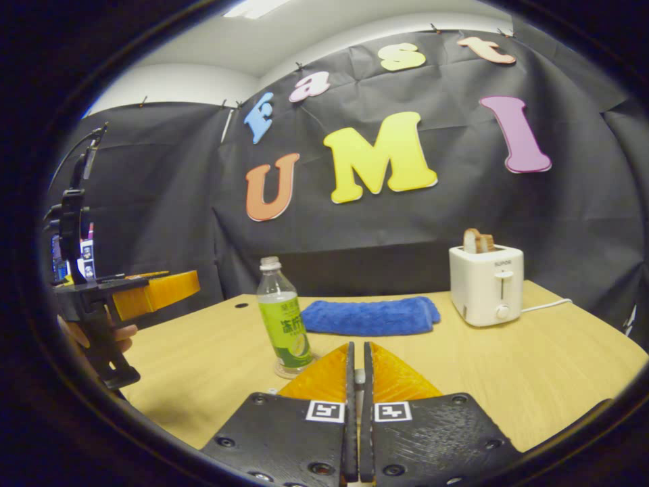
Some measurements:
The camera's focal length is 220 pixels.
Given point [533, 160] and point [320, 256], the farther one from the lens is point [320, 256].
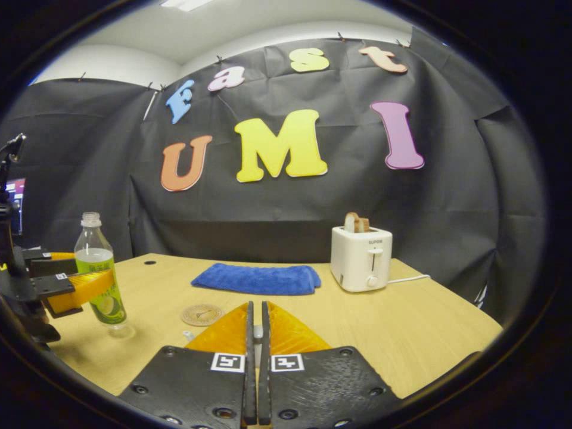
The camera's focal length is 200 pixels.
Given point [363, 186] and point [208, 168], the farther one from the lens is point [208, 168].
